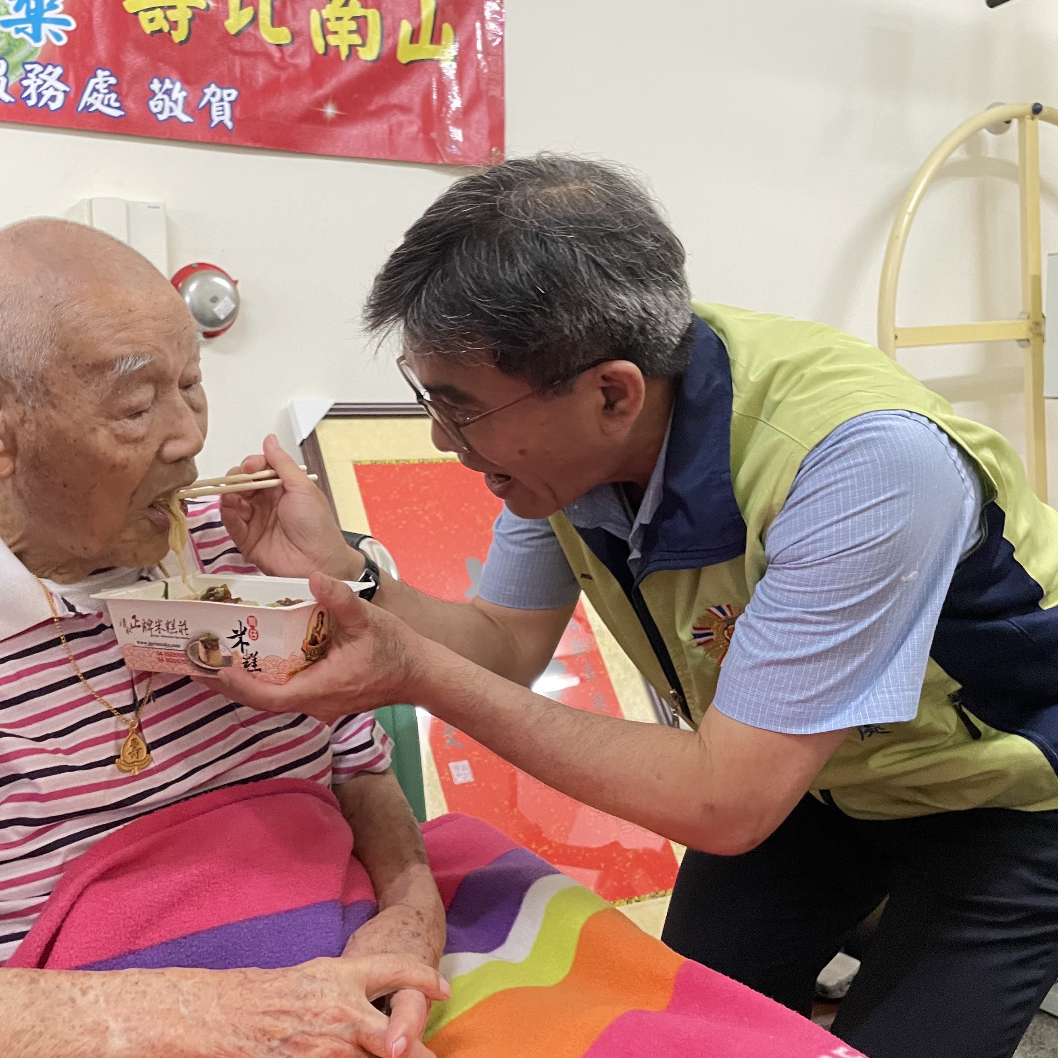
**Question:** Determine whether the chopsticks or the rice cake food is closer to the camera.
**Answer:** rice cake food

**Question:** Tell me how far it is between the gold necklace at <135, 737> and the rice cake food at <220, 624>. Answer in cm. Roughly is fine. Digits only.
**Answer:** 15

